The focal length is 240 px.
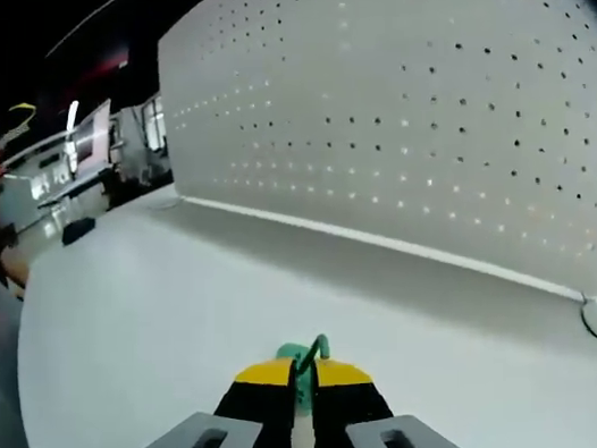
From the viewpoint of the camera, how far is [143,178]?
3.263 metres

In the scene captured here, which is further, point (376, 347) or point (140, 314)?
point (140, 314)

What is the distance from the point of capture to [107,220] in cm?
43.5

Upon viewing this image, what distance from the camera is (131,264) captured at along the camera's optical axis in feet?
0.812

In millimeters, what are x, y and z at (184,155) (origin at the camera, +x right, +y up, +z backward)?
(-211, 131, -401)

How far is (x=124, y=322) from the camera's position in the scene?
15.8 cm

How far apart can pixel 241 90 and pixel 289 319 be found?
27.3 cm

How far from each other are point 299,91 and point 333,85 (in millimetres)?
40

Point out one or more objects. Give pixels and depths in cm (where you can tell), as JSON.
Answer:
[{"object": "small green hook assembly", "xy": [301, 357]}, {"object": "white tabletop", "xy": [140, 340], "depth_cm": 14.1}, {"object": "white perforated mounting plate", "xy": [412, 125], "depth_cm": 18.0}]

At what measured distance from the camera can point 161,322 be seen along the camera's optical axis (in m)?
0.160

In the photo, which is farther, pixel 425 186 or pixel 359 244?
pixel 359 244

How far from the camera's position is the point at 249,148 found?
0.300 m

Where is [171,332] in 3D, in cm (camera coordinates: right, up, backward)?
(-9.7, -8.0, -15.1)

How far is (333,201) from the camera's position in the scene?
259 millimetres

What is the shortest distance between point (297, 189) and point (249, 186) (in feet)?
0.273

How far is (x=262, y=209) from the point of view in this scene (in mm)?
329

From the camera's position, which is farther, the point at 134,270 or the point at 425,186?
the point at 134,270

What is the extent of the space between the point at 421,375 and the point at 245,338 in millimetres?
117
